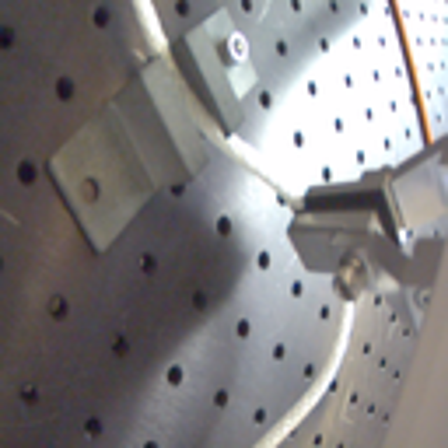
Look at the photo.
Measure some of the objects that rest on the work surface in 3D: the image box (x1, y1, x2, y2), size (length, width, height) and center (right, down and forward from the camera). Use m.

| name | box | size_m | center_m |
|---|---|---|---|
| metal bracket | [49, 60, 206, 252] | [0.036, 0.029, 0.029] | [-0.031, -0.014, 0.111] |

